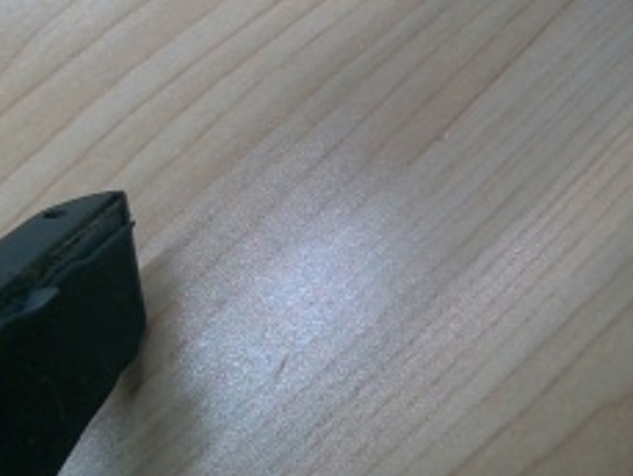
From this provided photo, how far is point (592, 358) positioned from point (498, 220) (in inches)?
1.09

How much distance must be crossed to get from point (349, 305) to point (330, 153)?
0.03 m

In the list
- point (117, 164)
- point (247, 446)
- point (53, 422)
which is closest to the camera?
point (53, 422)

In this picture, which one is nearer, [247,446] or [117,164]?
[247,446]

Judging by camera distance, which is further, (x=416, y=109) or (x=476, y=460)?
(x=416, y=109)

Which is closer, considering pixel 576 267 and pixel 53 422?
pixel 53 422

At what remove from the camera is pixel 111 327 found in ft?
0.27

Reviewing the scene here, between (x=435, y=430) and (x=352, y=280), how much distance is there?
0.090 feet

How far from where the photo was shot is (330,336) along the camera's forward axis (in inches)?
3.85

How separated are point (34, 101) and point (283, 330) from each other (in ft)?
0.22

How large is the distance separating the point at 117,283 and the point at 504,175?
0.221 feet

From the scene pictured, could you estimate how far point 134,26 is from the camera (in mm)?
125

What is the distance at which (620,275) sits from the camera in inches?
3.84

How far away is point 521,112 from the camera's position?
0.11 metres

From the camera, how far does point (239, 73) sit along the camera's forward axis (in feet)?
0.39

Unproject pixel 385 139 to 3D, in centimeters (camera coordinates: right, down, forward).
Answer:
(1.3, -1.8, 11.1)

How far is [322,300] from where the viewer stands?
100 mm

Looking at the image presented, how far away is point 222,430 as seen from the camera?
0.307ft

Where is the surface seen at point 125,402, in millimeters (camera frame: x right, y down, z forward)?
(-29, 25, 96)

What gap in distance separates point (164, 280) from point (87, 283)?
2.7 cm

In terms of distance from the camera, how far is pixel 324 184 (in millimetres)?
108

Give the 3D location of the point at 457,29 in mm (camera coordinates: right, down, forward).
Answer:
(29, -43, 119)

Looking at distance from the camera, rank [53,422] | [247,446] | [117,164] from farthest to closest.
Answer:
[117,164] → [247,446] → [53,422]
